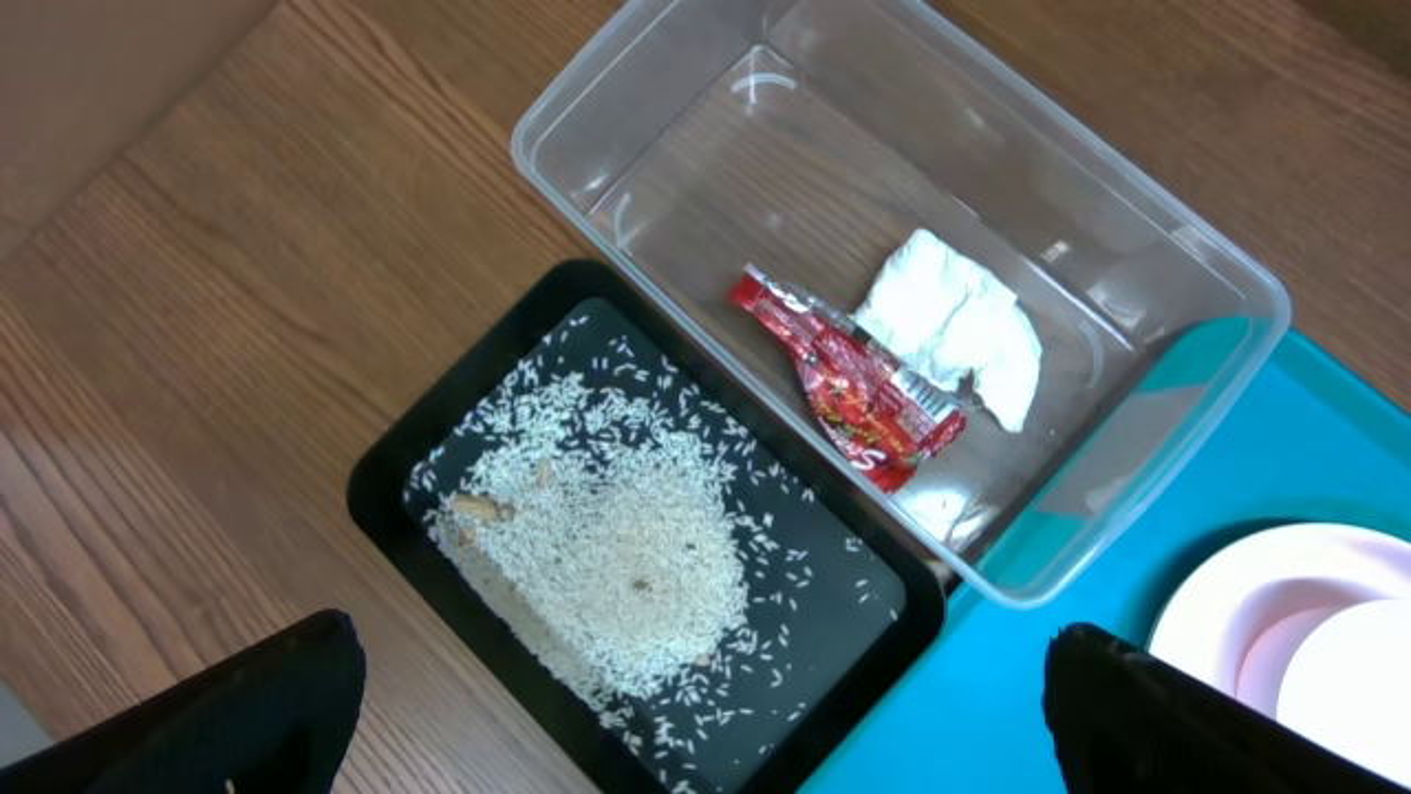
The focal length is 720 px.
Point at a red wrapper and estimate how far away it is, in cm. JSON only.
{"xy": [894, 420], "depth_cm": 36.2}
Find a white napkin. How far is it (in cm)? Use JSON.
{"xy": [942, 312], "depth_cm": 37.1}
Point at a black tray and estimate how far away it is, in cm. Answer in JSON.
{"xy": [580, 283], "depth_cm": 41.6}
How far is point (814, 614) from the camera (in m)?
0.386
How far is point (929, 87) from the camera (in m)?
0.362
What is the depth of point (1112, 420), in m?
0.377
